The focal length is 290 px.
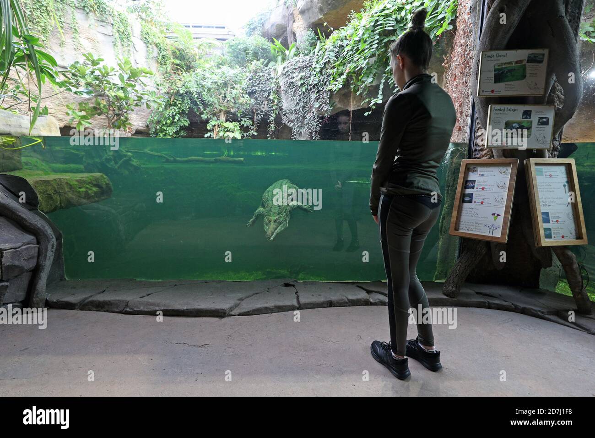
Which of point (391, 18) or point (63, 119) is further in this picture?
point (63, 119)

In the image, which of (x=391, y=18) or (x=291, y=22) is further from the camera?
(x=291, y=22)

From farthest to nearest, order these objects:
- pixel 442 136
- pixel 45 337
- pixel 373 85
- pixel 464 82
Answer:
pixel 373 85 > pixel 464 82 > pixel 45 337 > pixel 442 136

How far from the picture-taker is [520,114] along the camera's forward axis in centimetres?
258

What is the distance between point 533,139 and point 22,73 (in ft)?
28.5

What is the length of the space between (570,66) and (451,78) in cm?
138

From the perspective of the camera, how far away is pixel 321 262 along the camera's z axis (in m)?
3.77

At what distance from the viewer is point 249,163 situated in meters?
3.96

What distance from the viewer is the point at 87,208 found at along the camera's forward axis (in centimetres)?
351

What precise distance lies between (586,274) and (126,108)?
20.9 feet

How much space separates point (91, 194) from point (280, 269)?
2472 millimetres

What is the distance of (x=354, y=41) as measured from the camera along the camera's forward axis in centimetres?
488

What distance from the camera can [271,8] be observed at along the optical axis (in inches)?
286

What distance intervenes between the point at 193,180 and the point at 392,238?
129 inches

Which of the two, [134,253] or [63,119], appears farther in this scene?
[63,119]

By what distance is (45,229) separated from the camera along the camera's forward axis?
2.64 m

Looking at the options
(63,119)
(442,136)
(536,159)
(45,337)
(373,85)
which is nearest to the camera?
(442,136)

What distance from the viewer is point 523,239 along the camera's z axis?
2.88m

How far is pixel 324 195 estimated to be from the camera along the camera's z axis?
3.82 meters

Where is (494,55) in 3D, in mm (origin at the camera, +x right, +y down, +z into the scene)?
(1755, -1450, 2574)

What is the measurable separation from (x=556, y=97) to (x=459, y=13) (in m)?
1.70

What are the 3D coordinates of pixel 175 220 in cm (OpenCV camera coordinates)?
(-163, 2, 390)
